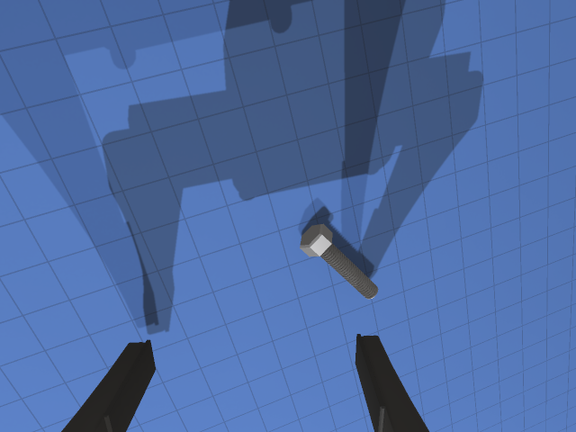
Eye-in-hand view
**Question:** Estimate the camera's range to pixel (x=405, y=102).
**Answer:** around 10 cm

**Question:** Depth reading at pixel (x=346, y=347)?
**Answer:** around 13 cm

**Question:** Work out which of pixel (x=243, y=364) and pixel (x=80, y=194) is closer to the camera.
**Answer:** pixel (x=80, y=194)

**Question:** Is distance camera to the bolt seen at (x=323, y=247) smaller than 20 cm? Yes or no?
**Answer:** yes

